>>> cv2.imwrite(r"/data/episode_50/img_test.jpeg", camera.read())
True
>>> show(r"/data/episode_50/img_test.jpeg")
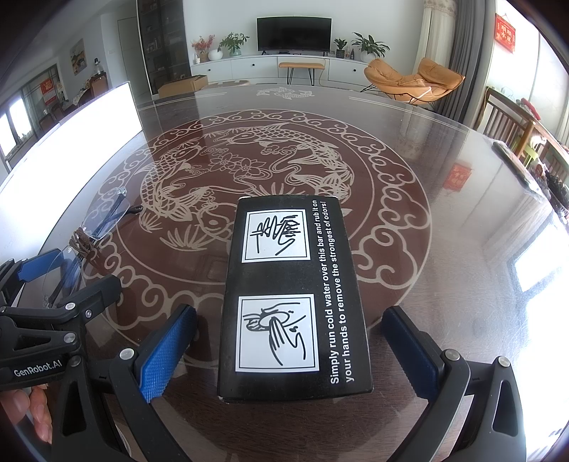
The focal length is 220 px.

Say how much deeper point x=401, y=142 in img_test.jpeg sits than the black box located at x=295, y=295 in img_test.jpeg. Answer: 5.9 inches
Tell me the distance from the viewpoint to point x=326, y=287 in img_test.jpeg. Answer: 3.4 inches
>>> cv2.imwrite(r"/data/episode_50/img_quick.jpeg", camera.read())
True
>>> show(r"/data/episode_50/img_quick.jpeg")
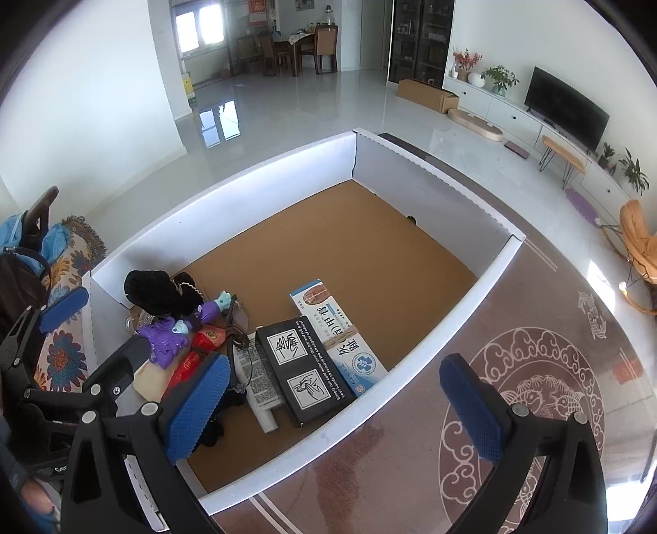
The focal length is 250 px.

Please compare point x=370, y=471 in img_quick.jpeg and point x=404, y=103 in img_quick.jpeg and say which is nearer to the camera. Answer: point x=370, y=471 in img_quick.jpeg
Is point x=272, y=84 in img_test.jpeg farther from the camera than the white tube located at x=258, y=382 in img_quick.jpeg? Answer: yes
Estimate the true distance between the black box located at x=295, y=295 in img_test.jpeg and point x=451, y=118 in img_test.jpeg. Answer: 104.1 inches
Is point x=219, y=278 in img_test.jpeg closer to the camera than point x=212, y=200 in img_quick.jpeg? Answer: yes
